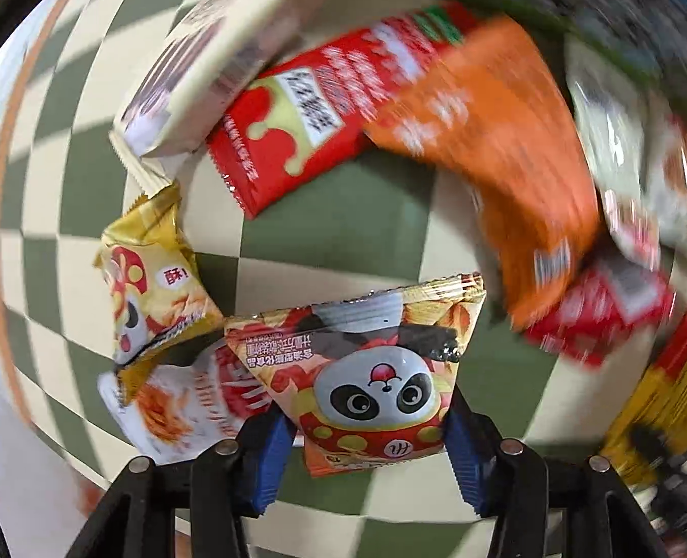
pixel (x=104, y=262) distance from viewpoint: 11 centimetres.
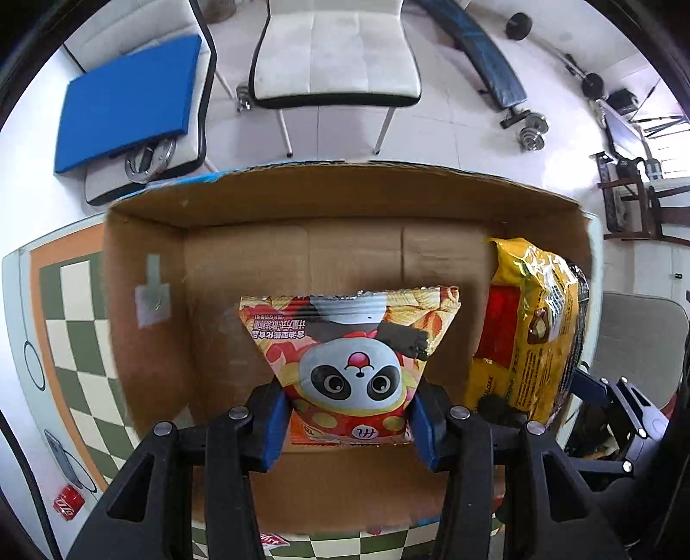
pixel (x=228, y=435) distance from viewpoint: 6 centimetres.
